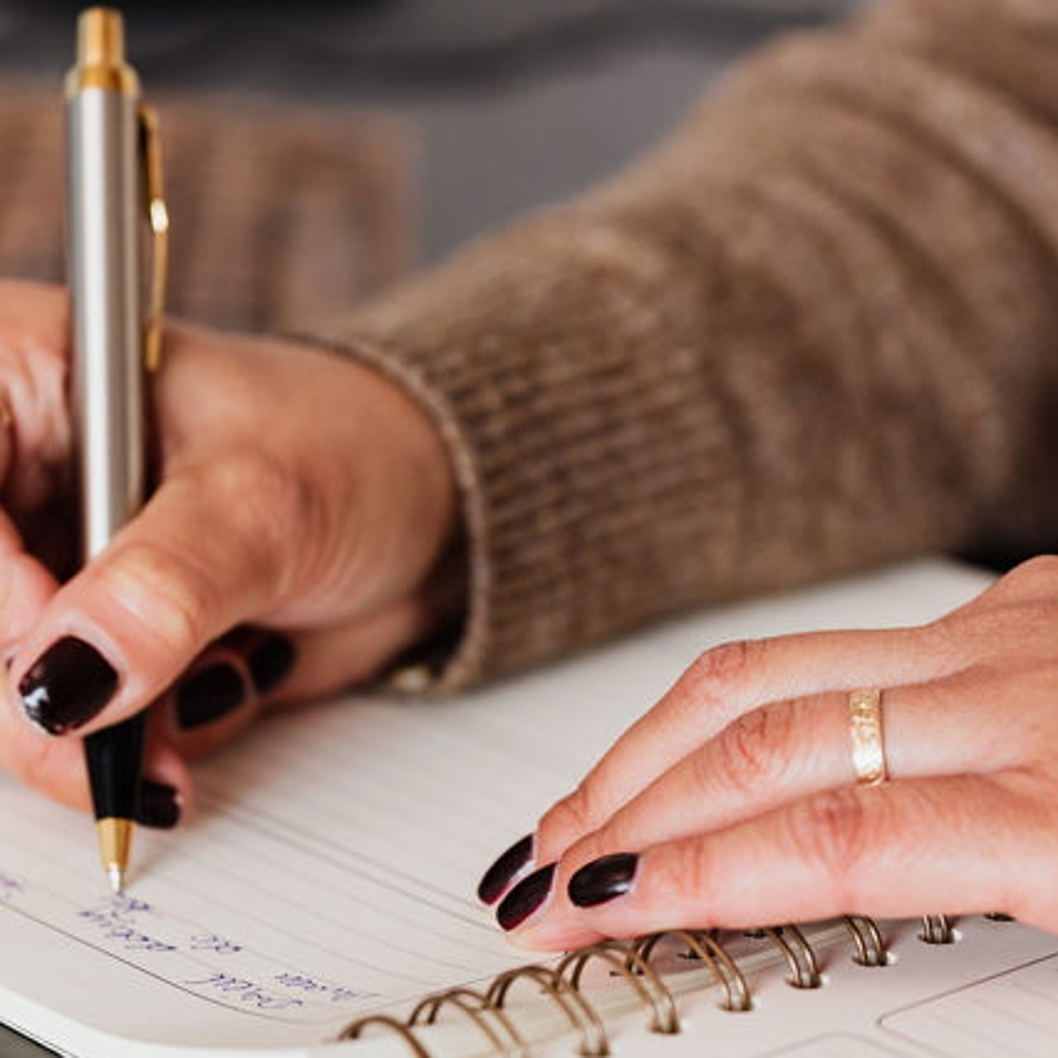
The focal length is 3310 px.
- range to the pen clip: 48.8 cm
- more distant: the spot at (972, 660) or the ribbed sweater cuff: the ribbed sweater cuff
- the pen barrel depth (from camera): 48.4 cm
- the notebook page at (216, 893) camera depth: 45.5 cm
